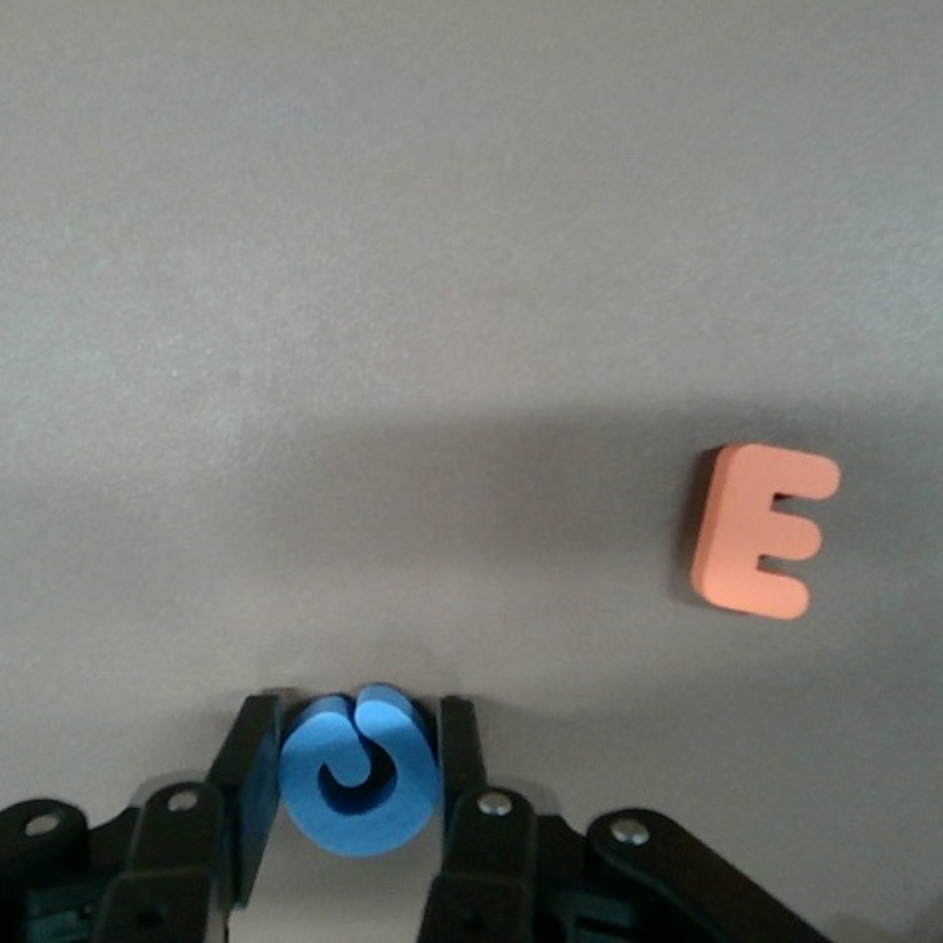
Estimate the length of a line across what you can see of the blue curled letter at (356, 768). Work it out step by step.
Actual size ≈ 3.1 cm
Edges: (335, 696), (380, 851)
Size in the image = sqrt((380 - 335)^2 + (851 - 696)^2) = 161 px
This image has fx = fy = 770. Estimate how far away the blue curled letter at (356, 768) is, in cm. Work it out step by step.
Distance = focal length * actual size / size in the image = 770 * 3.1 / 161 = 14.8 cm
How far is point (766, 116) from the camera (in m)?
0.145
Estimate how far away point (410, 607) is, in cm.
15.7
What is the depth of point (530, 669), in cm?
15.6
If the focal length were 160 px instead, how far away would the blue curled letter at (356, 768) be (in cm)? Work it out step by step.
Distance = focal length * actual size / size in the image = 160 * 3.1 / 161 = 3.1 cm
